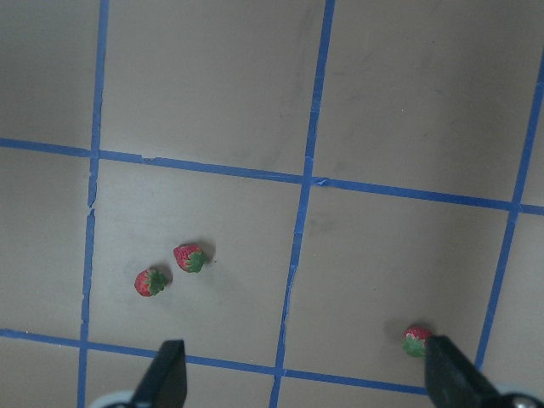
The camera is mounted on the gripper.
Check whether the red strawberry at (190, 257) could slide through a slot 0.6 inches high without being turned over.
no
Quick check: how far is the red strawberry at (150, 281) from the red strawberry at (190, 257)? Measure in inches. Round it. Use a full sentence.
A string stretched from the red strawberry at (150, 281) to the red strawberry at (190, 257) would measure 2 inches.
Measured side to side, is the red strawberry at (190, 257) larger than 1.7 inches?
no
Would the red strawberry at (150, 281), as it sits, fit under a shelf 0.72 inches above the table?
no
